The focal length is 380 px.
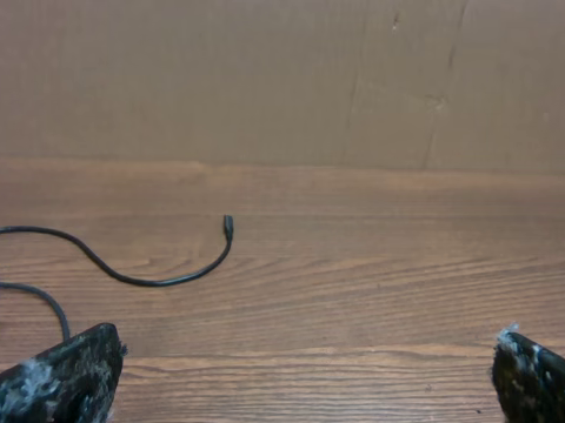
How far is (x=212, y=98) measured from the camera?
0.572 metres

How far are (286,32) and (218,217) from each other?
27.9 cm

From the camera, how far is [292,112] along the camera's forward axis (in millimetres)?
590

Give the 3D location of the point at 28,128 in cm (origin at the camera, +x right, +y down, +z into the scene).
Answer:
(-36.4, -11.9, 57.7)

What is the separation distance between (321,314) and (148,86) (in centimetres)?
41.4

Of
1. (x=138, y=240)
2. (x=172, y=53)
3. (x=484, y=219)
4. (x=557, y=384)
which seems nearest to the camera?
(x=557, y=384)

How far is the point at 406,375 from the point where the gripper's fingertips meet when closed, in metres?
0.230

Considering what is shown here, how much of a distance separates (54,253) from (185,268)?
0.434ft

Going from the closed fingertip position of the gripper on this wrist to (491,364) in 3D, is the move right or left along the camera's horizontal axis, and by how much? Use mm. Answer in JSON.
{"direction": "right", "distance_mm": 162}

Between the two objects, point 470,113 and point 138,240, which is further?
point 470,113

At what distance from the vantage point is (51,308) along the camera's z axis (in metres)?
0.332

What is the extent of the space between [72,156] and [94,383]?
0.594m

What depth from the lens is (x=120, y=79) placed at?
55.2cm

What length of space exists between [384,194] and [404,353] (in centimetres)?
29.0

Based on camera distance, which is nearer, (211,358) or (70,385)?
(70,385)

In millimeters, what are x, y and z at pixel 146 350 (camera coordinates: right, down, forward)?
(-103, 106, 298)

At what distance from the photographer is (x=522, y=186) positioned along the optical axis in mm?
609

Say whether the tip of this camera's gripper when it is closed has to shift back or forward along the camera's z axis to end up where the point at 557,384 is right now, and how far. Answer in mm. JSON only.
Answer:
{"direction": "back", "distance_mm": 27}

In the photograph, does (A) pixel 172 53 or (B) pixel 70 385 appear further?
(A) pixel 172 53

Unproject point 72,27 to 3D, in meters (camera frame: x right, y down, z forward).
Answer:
(-0.273, -0.240, 0.518)

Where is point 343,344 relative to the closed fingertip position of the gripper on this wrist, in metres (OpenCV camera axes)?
(0.043, 0.076, 0.215)

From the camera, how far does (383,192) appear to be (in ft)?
1.836

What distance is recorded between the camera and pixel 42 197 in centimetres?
49.1

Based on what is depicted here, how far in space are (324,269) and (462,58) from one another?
41.3 cm

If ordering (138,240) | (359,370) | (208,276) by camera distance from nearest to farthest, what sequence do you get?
(359,370) < (208,276) < (138,240)

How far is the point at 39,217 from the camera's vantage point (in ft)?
1.479

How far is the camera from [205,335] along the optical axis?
31.3cm
